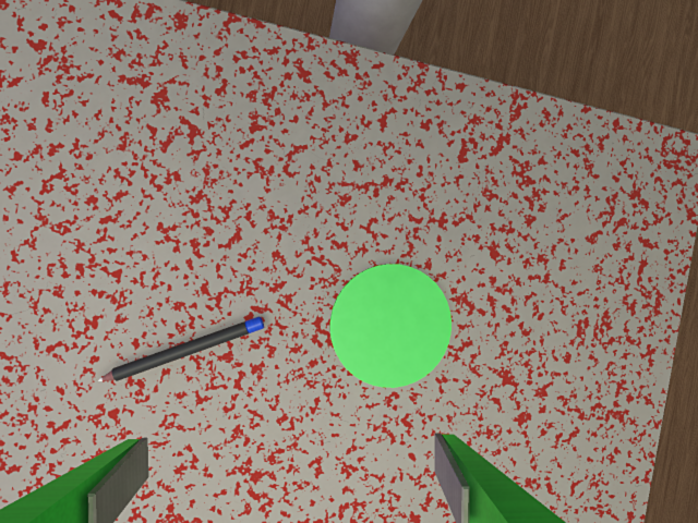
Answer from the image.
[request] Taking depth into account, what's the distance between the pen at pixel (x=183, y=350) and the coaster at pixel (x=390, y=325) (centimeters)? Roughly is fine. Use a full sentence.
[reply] Measured point to point, the pen at pixel (x=183, y=350) and the coaster at pixel (x=390, y=325) are 17 centimeters apart.
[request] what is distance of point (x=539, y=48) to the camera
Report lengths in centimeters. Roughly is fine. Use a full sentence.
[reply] From the look of it, point (x=539, y=48) is 105 centimeters from the camera.
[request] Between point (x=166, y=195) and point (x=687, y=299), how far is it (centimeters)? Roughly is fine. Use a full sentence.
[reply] A straight line from point (x=687, y=299) to point (x=166, y=195) would be 123 centimeters long.
